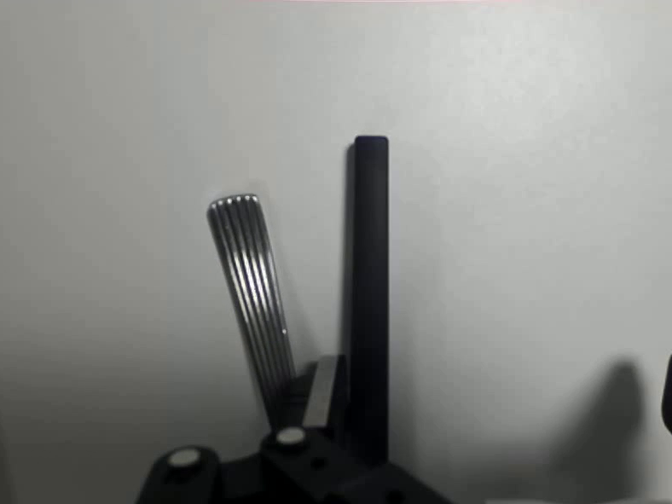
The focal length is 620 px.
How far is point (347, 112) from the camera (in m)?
0.17
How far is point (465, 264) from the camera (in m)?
0.17
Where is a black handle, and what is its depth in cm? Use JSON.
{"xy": [371, 281], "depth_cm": 16.6}
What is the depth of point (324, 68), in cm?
16.4
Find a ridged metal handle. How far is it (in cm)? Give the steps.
Pixel: (247, 264)
Opposite edges: (229, 196), (282, 392)
Size in the image = sqrt((282 - 229)**2 + (392 - 196)**2) = 203 px
Real size ~ 5.5 cm
Depth = focal length * real size / size in the image = 620 * 5.5 / 203 = 16.8 cm
